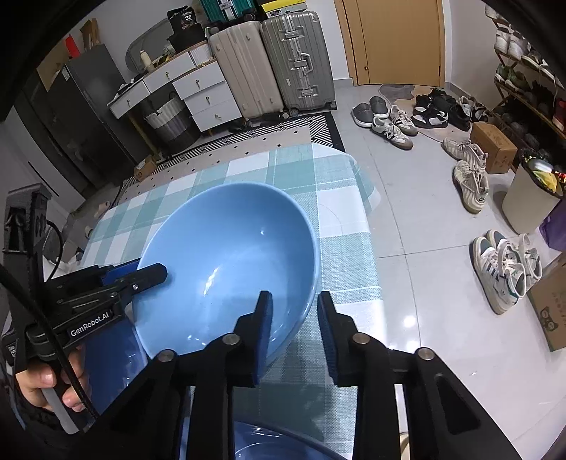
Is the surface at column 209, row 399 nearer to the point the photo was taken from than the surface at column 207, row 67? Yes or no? Yes
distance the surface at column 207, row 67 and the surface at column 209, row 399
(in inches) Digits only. 67.8
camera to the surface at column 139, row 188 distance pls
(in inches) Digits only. 62.3
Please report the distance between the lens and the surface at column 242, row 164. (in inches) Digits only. 15.5
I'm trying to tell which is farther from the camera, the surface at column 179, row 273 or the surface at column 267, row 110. surface at column 267, row 110
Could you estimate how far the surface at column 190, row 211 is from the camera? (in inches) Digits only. 7.8
